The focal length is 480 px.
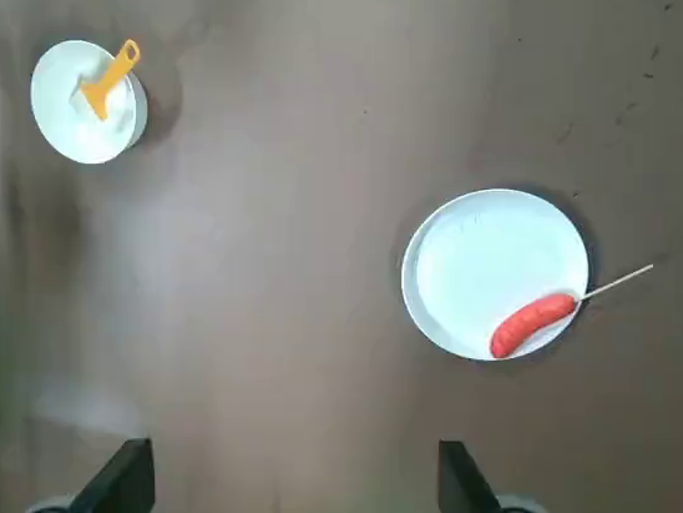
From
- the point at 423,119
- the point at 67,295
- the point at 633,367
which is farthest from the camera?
the point at 67,295

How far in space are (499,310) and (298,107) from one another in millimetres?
300

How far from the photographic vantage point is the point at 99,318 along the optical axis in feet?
1.975

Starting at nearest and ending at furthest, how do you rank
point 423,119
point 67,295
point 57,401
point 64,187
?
point 423,119 → point 64,187 → point 67,295 → point 57,401

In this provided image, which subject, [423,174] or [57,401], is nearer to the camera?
[423,174]

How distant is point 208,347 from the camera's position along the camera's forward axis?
58.9cm

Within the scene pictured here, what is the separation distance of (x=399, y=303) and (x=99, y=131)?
379 millimetres

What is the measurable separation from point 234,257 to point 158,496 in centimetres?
38.2

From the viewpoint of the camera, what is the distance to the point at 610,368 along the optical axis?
52.3 centimetres

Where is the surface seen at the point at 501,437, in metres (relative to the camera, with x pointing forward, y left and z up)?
(0.562, -0.188, -0.212)

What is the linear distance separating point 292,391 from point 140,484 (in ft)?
1.558

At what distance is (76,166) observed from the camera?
1.816ft

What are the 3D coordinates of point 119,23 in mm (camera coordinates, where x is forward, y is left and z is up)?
(506, 234, 245)

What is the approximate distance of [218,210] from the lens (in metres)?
0.542

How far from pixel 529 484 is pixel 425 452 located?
12.8 cm

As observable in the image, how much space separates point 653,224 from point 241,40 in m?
0.449

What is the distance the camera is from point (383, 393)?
571 millimetres

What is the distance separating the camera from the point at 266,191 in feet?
1.735

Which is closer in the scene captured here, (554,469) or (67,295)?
(554,469)

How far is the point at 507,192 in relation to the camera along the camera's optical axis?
48.2 centimetres

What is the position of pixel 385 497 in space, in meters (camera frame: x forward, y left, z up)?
(0.607, -0.057, -0.309)

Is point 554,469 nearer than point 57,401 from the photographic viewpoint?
Yes

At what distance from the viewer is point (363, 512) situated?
61.8 cm
